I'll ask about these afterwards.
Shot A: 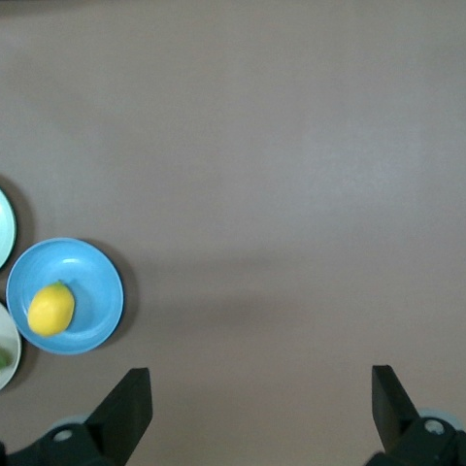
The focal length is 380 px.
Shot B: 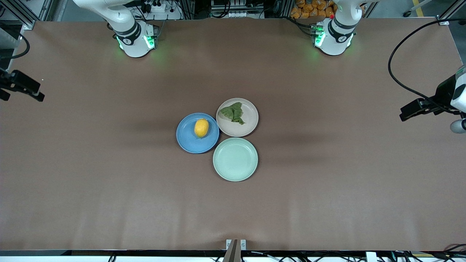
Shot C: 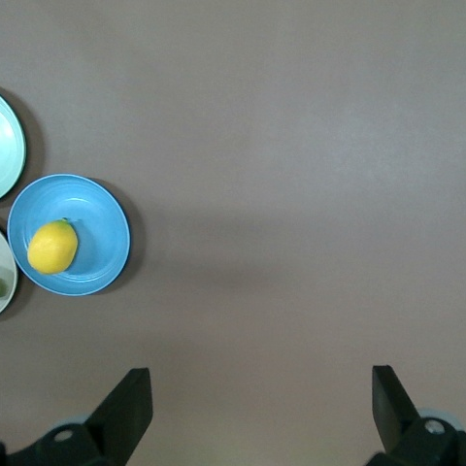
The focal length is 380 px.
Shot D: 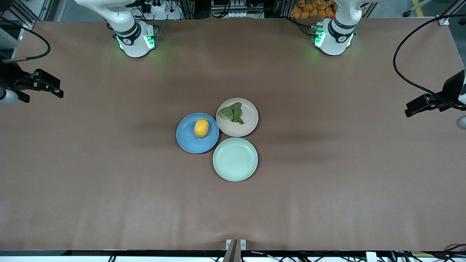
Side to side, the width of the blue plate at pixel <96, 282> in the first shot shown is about 7.6 in.
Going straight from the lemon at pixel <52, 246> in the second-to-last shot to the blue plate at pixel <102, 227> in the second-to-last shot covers 3.0 in.
